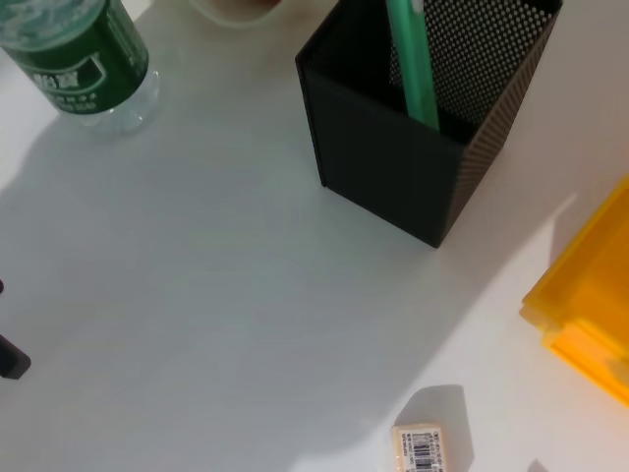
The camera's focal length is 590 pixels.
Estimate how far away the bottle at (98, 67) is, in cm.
28.4
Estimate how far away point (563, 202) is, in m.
0.302
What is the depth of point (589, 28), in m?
0.338
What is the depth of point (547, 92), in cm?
32.6
